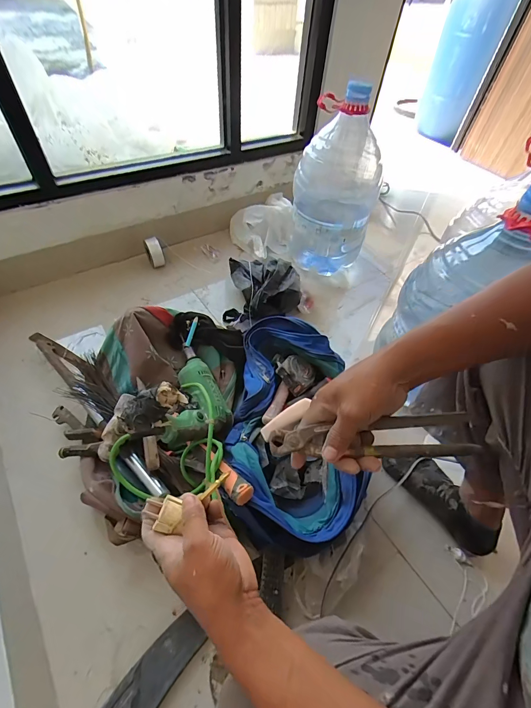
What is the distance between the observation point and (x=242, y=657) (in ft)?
0.820

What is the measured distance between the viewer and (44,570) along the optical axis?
0.515 meters

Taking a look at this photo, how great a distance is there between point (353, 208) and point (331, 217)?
6.3 centimetres

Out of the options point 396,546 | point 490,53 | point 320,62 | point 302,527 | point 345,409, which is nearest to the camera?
point 345,409

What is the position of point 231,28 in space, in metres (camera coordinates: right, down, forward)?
(-0.088, -0.826, 0.860)

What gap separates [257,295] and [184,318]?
0.214 meters

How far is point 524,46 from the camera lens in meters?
1.444

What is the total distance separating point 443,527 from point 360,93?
94.1 centimetres

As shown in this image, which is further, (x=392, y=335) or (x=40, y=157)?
(x=40, y=157)

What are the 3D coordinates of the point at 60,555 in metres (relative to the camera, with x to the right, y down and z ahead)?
(-0.352, 0.347, 0.533)

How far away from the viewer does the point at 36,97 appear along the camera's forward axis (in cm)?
108.4

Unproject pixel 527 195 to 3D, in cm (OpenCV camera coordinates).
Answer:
(38.5, -23.2, 49.5)

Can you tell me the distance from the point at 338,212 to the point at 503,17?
4.968 feet

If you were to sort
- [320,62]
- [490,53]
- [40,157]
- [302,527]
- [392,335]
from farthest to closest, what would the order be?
[490,53] > [320,62] > [40,157] > [392,335] > [302,527]

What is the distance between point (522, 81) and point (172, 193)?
161.5cm

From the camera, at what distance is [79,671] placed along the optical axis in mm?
457

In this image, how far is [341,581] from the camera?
1.671ft

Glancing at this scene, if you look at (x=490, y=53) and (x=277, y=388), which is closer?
(x=277, y=388)

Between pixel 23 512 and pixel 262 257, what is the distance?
3.037 feet

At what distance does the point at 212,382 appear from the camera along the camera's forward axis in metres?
0.648

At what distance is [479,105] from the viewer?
63.68 inches

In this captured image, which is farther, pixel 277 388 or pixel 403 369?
pixel 277 388

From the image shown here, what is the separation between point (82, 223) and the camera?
2.989ft
